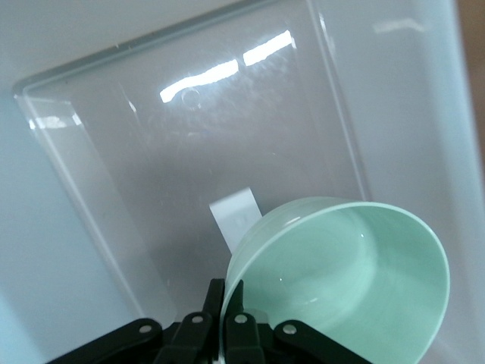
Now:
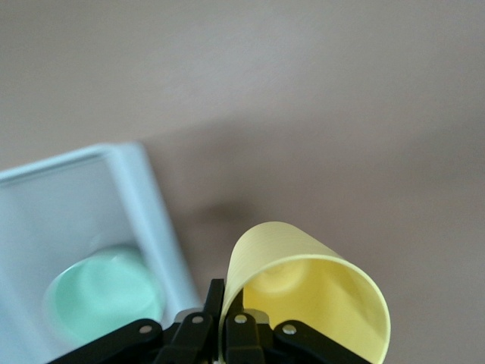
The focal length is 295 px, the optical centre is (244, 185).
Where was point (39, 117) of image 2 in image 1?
out of view
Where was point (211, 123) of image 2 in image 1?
out of view
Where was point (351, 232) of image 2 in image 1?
out of view
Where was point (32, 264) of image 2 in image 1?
[149, 201]
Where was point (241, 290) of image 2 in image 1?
on the gripper
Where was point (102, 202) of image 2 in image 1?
[262, 82]
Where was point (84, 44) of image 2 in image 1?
out of view
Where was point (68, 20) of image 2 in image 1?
out of view
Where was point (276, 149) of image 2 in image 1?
out of view
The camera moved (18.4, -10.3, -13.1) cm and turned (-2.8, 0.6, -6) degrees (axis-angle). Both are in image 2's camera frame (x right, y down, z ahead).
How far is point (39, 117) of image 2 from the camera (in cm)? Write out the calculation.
Match in image 1: out of view, so can't triangulate
Estimated depth ≈ 30.9 cm
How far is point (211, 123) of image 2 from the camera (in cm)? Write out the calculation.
Match in image 1: out of view, so can't triangulate
Estimated depth ≈ 32.7 cm
